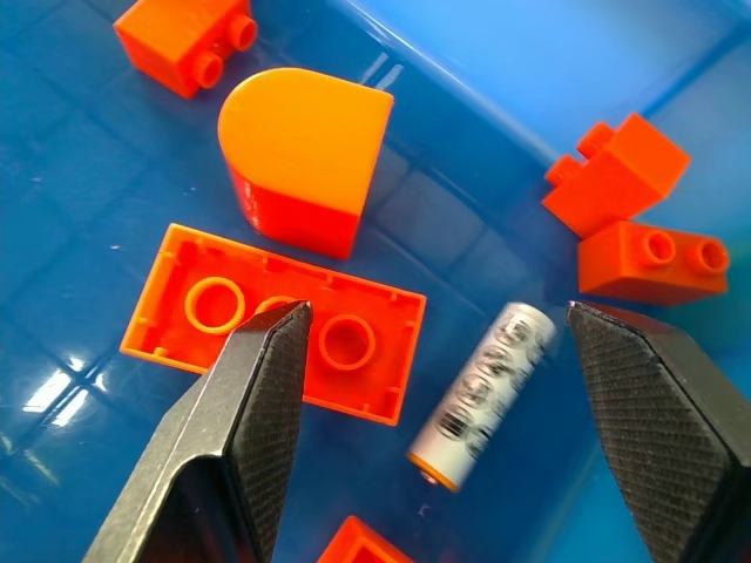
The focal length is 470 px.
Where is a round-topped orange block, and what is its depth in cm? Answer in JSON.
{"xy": [306, 156], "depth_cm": 10.9}
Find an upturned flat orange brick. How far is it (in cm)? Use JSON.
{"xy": [261, 277], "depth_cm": 11.8}
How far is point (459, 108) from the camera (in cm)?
16.4
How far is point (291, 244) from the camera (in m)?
0.137
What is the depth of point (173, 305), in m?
0.114
